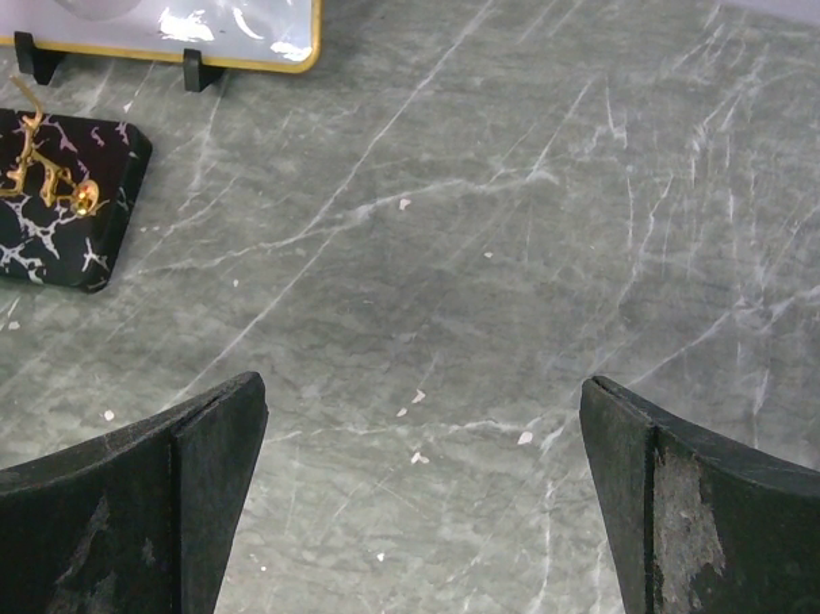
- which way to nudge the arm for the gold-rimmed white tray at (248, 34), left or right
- left
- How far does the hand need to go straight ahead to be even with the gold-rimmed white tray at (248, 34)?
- 349 mm
